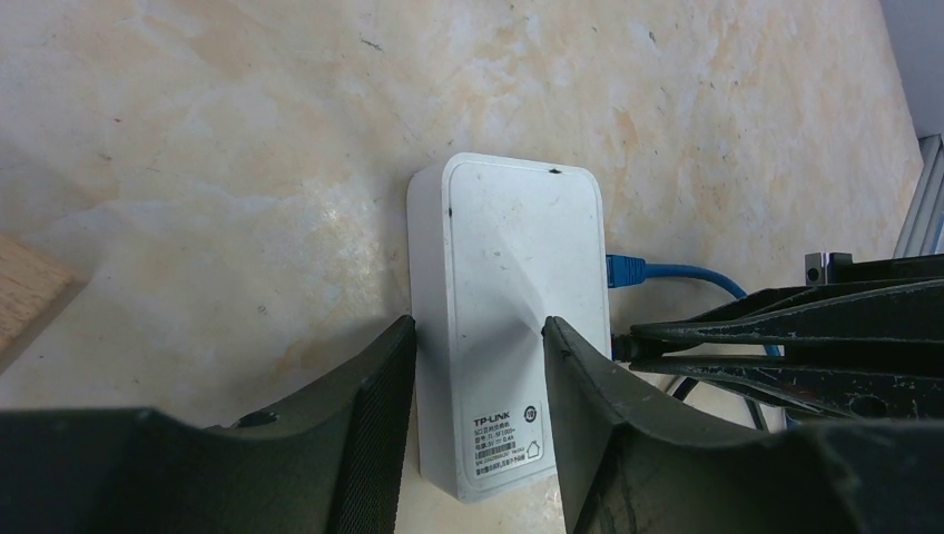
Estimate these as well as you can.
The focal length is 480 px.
1. Is the wooden block at pixel (37, 280) to the gripper's left or to its right?
The answer is left.
